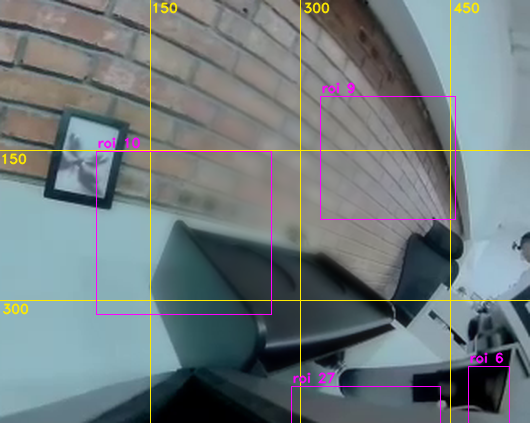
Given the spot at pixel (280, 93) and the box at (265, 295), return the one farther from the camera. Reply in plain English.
It's the spot at pixel (280, 93).
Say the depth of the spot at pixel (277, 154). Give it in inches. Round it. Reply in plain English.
Approximately 24 inches.
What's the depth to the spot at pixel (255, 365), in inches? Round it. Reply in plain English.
Estimated at 5 inches.
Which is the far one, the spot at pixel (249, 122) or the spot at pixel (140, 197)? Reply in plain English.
The farther one is the spot at pixel (249, 122).
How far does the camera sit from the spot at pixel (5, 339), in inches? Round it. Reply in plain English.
I'd say 3 inches.
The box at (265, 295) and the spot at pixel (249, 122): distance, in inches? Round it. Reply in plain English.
17 inches or so.
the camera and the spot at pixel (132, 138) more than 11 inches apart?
Yes.
